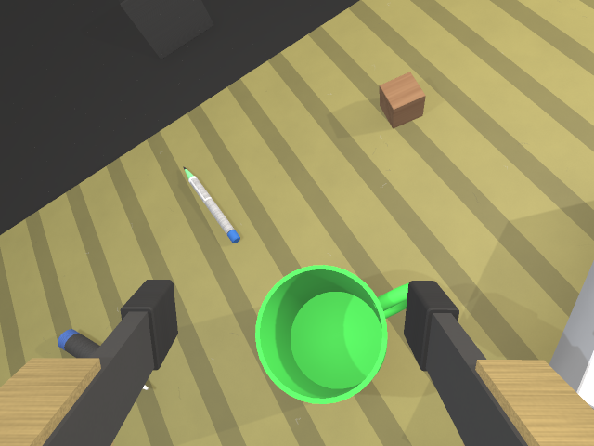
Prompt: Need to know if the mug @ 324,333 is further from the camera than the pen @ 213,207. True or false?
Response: false

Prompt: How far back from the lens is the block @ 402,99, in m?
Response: About 0.341 meters.

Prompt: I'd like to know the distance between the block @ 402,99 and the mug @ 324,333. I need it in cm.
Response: I'd say 22.1 centimeters.

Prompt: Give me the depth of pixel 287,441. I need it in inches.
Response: Looks like 11.5 inches.

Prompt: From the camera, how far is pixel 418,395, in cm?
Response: Looks like 28.4 centimeters.

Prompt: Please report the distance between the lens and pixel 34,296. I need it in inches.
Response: 15.5 inches from the camera.

